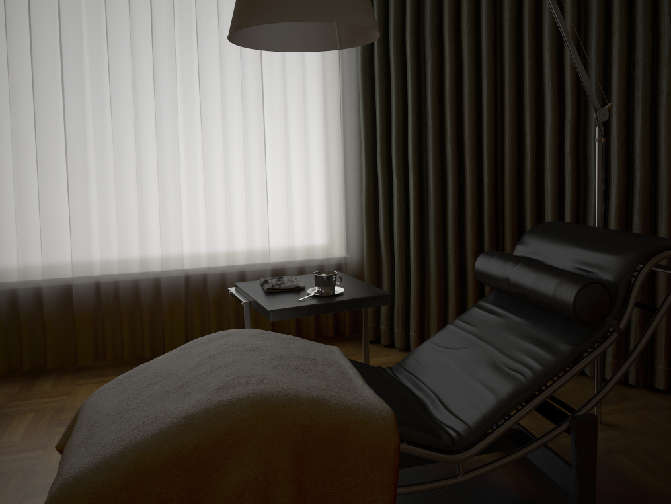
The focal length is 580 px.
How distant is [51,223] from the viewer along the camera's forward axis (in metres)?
2.90

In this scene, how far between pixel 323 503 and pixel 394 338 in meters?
1.80

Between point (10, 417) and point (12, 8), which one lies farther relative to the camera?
point (12, 8)

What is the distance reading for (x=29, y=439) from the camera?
92.0 inches

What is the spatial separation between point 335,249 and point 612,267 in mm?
1828

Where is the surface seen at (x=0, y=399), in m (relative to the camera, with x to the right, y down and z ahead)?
(-1.52, 0.67, 2.73)

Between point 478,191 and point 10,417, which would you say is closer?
point 10,417

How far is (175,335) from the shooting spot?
10.3ft

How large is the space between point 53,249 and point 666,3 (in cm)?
302

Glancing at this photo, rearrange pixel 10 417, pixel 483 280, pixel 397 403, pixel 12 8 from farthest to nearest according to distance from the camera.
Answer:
1. pixel 12 8
2. pixel 10 417
3. pixel 483 280
4. pixel 397 403

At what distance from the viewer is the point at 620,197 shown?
2546mm

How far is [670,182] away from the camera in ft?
8.01

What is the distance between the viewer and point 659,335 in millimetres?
2547

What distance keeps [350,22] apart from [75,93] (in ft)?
6.14

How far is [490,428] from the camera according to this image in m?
1.59

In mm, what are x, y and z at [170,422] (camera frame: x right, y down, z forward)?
(-377, 389, 1376)

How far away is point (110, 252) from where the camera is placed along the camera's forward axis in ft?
9.85

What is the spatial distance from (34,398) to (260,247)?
1.27 metres

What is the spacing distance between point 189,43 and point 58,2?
0.64 meters

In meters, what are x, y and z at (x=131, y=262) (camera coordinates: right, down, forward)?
(-1.06, 0.05, 3.04)

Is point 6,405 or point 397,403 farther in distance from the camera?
point 6,405

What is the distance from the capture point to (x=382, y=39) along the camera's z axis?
2.99m

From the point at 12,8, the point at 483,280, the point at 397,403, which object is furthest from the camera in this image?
the point at 12,8
